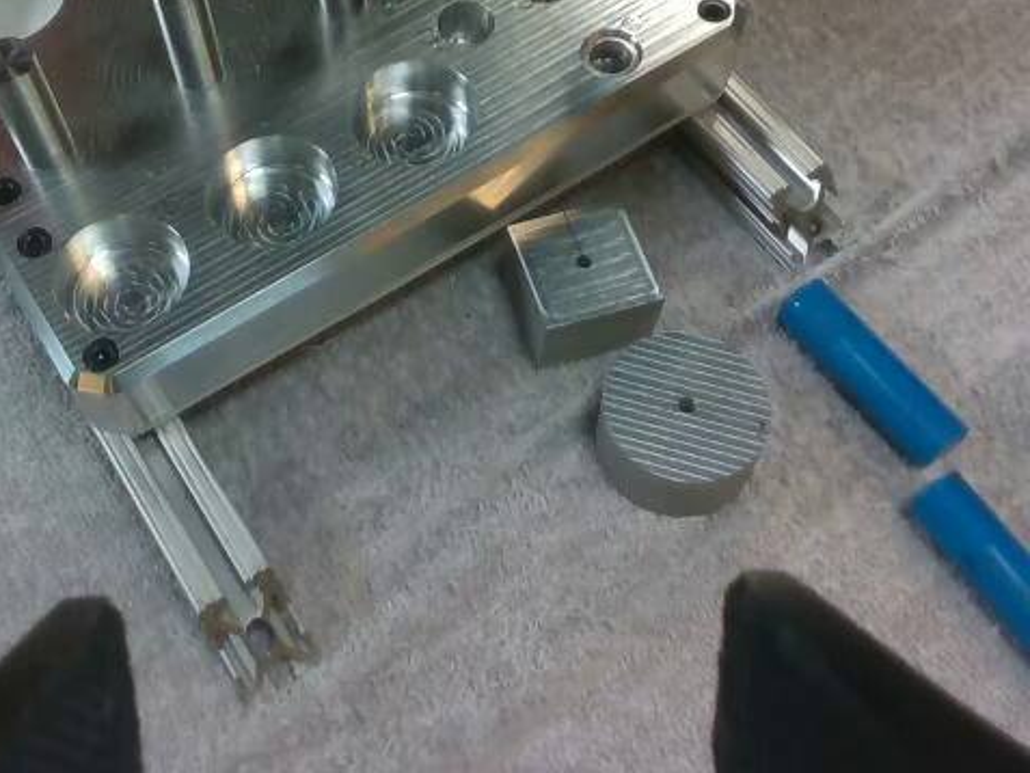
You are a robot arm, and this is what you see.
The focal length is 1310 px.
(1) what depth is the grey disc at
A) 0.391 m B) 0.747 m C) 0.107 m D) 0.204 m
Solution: A
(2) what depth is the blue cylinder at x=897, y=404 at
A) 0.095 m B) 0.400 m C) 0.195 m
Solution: B
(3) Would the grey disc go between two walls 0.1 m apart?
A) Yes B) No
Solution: A
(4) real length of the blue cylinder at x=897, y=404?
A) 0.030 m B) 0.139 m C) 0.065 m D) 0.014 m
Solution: C
